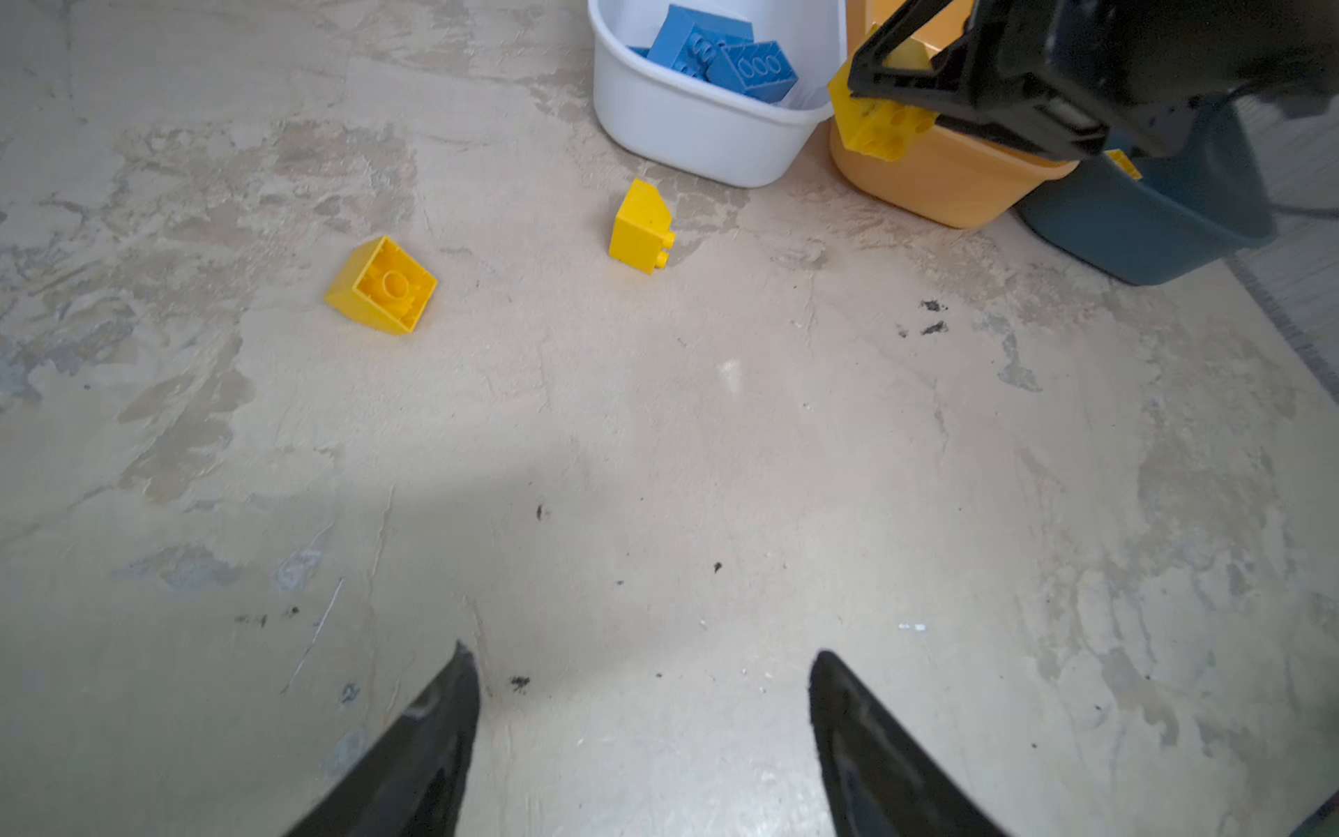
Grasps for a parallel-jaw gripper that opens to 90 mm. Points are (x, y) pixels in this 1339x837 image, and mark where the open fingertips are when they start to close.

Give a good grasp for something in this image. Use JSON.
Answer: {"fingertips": [[368, 232], [396, 368]]}

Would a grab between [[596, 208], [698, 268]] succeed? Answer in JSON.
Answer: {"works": true}

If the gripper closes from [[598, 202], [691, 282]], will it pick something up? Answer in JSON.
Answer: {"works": true}

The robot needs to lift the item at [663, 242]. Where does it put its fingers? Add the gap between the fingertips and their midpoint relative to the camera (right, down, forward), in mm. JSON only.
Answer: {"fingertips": [[598, 225], [686, 257]], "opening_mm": 56, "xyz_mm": [-1, -91, 283]}

